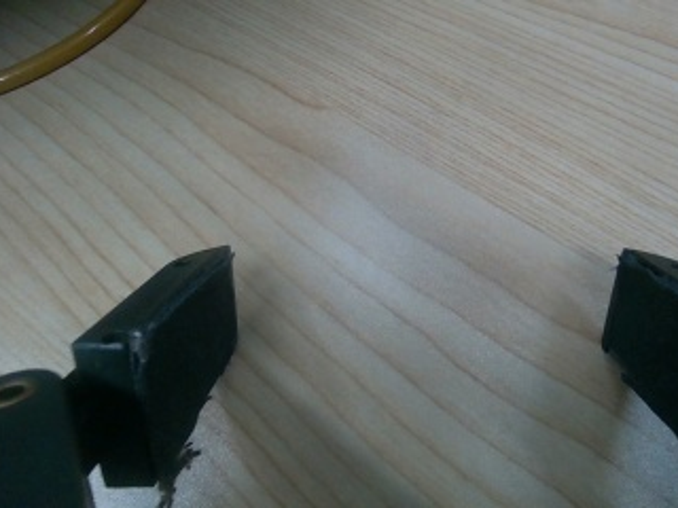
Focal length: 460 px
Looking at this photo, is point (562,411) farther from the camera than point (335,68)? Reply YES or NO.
NO
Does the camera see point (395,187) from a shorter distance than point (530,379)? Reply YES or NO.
NO
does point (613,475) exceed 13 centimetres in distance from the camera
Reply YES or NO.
NO
